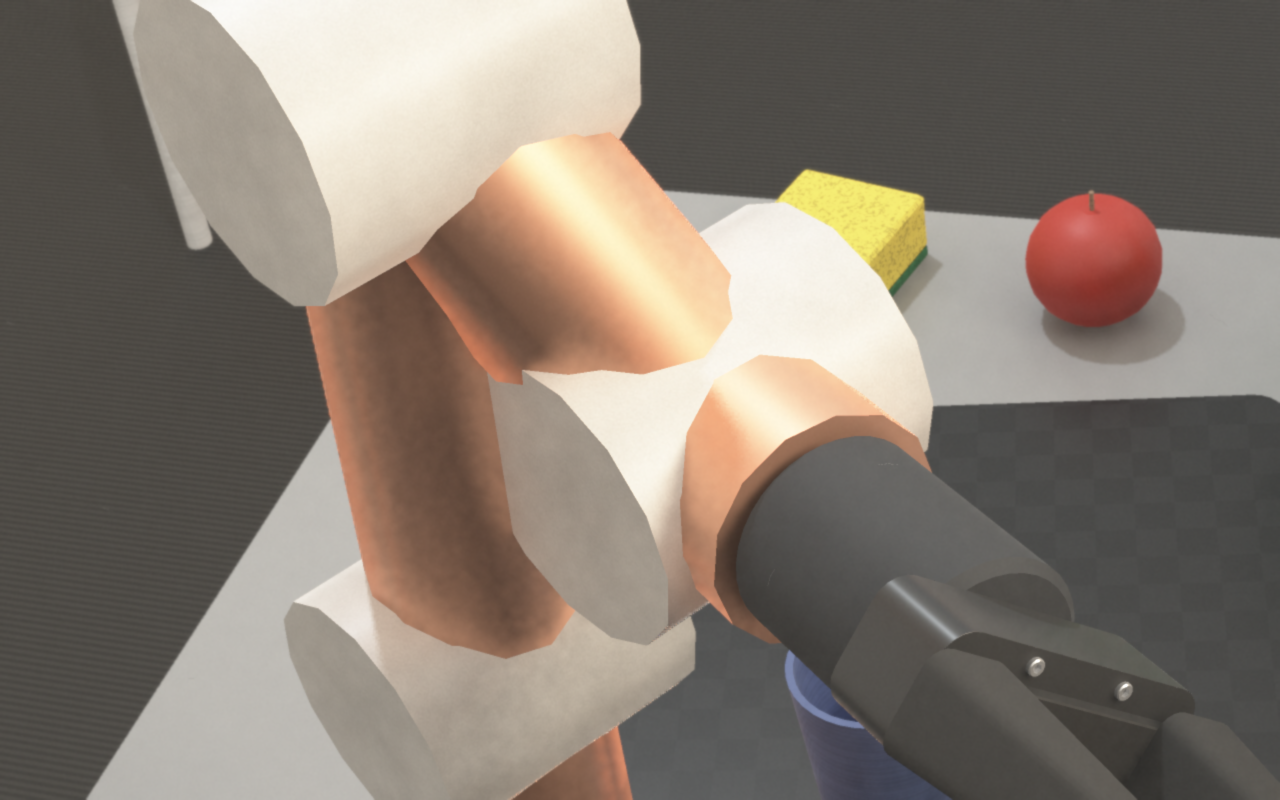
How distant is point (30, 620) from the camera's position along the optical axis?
7.878ft

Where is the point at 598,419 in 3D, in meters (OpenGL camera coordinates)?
(-0.011, -0.005, -0.704)

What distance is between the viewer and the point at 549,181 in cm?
69.0

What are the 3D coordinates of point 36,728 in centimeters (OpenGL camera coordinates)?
(-53.9, -29.3, -228.6)

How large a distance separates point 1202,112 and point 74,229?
4.163 ft

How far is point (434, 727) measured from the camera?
80.4cm

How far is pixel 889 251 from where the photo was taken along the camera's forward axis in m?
1.29

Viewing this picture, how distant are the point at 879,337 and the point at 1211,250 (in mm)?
607

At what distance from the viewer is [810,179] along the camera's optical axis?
133.5 cm

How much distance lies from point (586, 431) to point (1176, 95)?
7.295 ft

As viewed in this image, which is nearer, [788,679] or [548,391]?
[548,391]

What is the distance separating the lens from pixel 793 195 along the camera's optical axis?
52.20 inches

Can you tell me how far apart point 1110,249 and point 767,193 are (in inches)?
61.58

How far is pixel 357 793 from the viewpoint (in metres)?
1.09

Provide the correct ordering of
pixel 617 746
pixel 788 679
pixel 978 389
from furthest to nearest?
pixel 978 389 > pixel 788 679 > pixel 617 746

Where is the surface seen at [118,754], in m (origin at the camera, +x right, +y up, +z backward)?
(-0.230, -0.156, -1.128)

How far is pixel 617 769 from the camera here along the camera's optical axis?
0.89 metres

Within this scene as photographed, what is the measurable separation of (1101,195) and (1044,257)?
0.04 m

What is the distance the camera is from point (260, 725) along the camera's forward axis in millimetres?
1130

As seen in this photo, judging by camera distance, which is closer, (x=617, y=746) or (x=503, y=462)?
(x=503, y=462)

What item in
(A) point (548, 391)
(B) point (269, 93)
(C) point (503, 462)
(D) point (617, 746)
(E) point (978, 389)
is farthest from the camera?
(E) point (978, 389)

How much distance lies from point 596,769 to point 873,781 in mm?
133

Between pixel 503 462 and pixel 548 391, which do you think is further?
pixel 503 462
